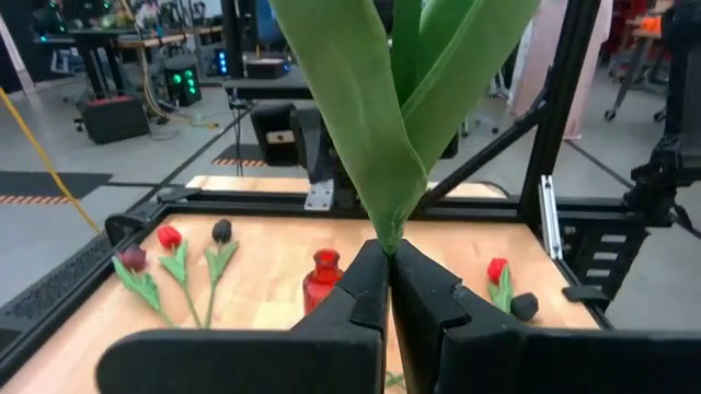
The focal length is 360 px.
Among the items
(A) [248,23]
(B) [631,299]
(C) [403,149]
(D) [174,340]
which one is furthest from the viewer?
(B) [631,299]

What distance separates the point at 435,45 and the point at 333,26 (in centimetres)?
3.1

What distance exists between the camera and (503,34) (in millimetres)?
89

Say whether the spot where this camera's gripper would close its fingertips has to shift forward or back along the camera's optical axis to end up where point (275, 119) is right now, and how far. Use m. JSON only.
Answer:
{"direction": "forward", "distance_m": 0.220}

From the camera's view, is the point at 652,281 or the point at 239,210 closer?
the point at 239,210

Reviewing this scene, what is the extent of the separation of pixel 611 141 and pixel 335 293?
14.500ft

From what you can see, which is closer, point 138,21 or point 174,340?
point 174,340

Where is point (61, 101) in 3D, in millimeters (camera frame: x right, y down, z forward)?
(-3864, -1321, 4655)

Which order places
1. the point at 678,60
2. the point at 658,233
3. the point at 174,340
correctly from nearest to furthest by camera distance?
the point at 174,340
the point at 678,60
the point at 658,233

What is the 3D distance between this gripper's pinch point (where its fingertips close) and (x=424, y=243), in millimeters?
548

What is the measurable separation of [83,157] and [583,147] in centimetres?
470.4

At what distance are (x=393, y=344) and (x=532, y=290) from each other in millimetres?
244

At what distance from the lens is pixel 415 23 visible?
0.092m

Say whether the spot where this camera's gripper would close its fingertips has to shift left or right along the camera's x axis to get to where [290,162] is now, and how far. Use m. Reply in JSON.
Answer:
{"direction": "left", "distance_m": 0.074}

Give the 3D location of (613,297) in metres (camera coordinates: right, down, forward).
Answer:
(0.563, 0.208, 0.759)

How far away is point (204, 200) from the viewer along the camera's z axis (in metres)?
0.746

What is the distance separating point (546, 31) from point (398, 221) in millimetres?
4207

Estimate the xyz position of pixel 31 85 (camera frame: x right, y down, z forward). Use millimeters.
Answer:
(-4141, -1478, 4521)

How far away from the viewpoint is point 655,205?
26.61 inches

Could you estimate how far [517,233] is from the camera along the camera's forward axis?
673 millimetres

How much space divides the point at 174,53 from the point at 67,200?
121.55 inches

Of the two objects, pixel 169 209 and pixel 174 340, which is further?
pixel 169 209

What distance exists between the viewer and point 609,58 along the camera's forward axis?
5387mm

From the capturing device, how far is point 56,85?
189.90 inches

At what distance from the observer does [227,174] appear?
2874 millimetres

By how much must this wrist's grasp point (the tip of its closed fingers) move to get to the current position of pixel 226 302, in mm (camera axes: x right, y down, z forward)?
(-193, 128, 401)

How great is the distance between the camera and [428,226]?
69.3 cm
